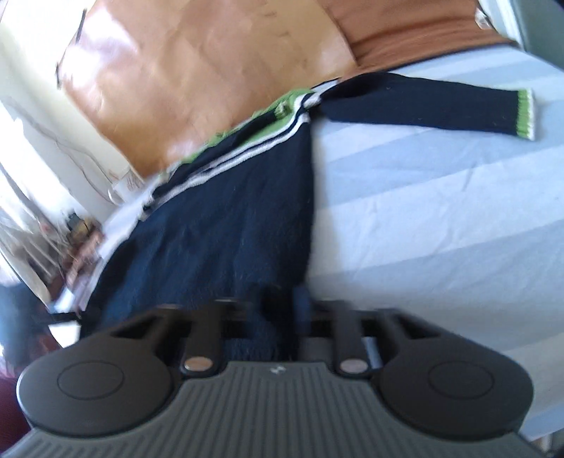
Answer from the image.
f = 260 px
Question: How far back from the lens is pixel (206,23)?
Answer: ~15.6 inches.

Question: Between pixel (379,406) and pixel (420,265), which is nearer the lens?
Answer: Pixel (379,406).

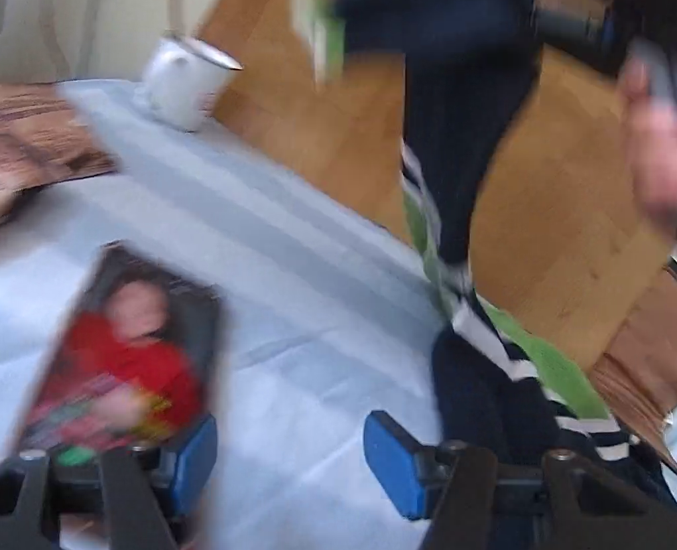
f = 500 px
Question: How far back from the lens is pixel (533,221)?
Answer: ~26.1 inches.

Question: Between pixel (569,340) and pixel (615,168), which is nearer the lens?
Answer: Pixel (615,168).

